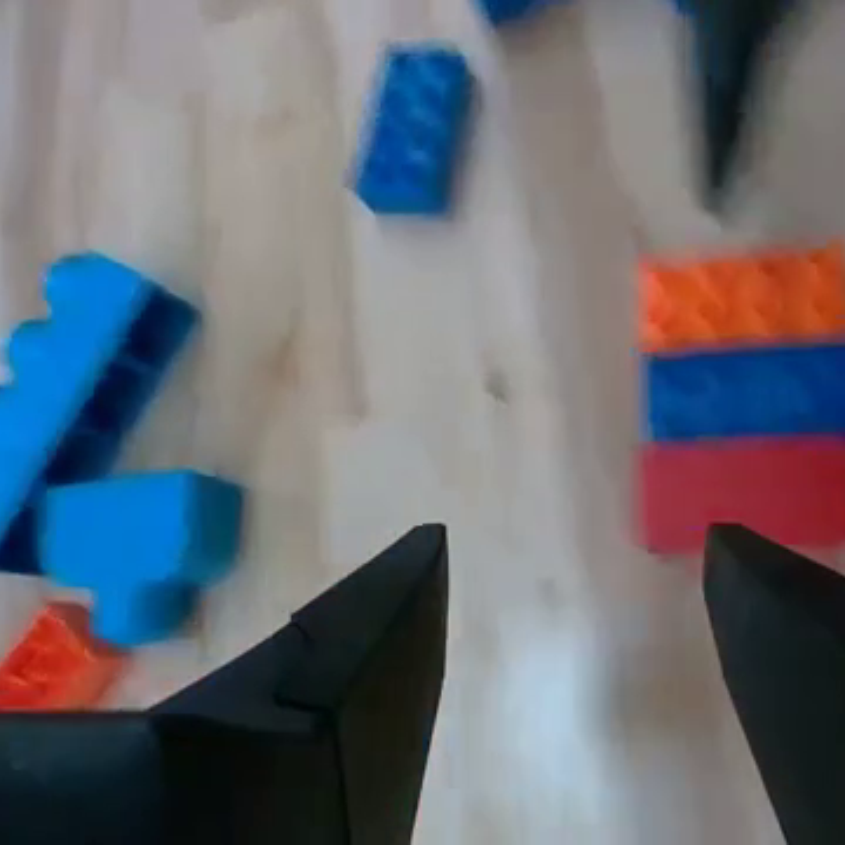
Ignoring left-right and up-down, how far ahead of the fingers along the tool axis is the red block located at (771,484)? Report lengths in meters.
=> 0.100 meters
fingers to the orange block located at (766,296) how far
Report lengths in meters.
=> 0.158 meters
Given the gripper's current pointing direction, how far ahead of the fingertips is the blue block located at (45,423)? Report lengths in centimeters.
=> 17.6 centimeters
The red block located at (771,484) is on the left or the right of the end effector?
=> right
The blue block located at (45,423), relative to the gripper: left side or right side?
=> left
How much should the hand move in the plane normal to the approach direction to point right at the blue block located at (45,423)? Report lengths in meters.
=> left: 0.187 meters; down: 0.042 meters
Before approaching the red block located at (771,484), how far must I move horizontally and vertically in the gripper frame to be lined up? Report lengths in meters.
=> right: 0.065 meters; down: 0.033 meters
